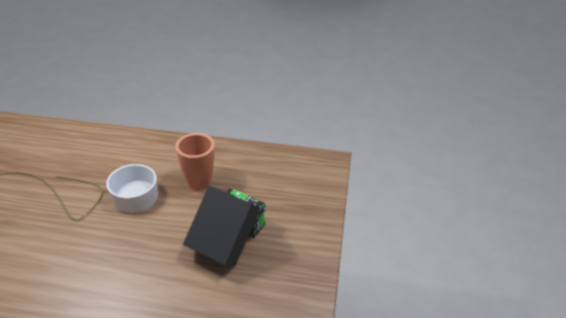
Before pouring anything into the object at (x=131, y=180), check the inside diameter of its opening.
7.7 cm
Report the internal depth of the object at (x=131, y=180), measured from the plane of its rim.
3.5 cm
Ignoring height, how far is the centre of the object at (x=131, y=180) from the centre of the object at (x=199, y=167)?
11.2 cm
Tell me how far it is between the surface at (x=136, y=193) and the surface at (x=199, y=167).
12.7 cm
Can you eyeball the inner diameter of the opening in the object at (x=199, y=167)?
5.4 cm
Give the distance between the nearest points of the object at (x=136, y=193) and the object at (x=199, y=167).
4.3 cm
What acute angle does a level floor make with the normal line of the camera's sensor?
40 deg
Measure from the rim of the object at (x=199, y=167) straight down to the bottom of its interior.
7.5 cm
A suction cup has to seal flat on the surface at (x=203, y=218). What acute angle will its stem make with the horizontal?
52 deg
